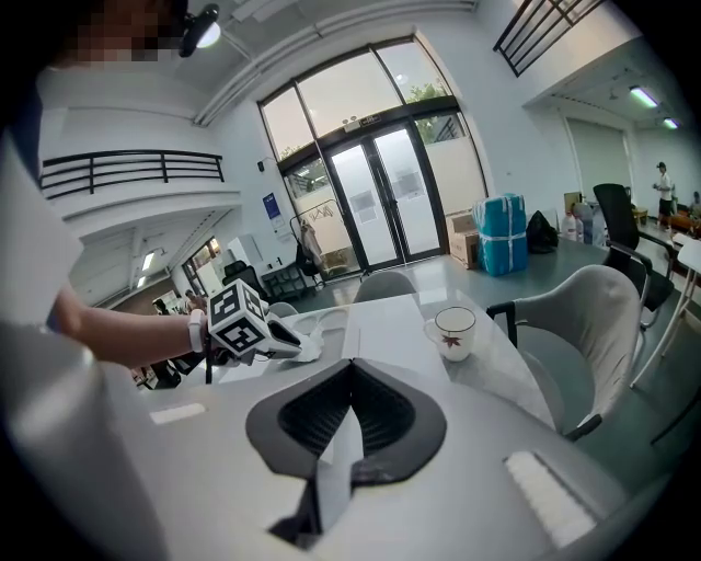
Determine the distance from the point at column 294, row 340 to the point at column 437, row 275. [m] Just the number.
2.22
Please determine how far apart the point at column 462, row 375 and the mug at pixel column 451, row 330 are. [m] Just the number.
0.09
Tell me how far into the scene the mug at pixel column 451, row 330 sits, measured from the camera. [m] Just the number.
0.27
